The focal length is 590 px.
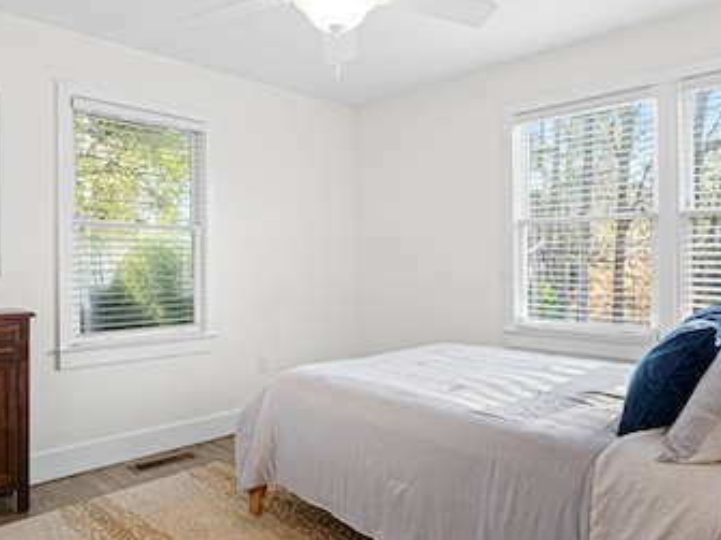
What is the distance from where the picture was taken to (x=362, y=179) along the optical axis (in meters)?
5.03

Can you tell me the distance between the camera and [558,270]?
3880 mm

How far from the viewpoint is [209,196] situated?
4.00 metres

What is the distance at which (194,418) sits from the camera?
12.9 ft

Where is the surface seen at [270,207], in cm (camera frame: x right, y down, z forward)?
(-69, -46, 440)

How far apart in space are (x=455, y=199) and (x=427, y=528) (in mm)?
2728

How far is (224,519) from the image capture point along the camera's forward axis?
273 cm

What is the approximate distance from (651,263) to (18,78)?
3674mm

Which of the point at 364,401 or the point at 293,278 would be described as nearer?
the point at 364,401

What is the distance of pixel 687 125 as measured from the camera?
3.35 meters

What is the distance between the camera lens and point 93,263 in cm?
348

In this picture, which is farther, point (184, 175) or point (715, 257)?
point (184, 175)

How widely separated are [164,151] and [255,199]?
0.75m

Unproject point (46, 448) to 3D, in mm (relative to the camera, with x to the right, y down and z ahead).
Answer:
(-1761, 1001, 3198)

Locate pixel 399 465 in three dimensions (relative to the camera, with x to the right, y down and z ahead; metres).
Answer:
(0.14, 0.72, 2.16)

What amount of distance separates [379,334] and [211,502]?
2.25m

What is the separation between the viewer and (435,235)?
447cm

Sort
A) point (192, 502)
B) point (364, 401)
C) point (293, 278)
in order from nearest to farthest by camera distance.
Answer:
point (364, 401), point (192, 502), point (293, 278)

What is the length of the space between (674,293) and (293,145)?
2787mm

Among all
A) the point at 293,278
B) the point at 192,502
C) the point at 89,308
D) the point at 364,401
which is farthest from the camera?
the point at 293,278

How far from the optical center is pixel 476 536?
192 centimetres

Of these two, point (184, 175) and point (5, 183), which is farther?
point (184, 175)

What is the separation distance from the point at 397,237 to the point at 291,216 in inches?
33.6
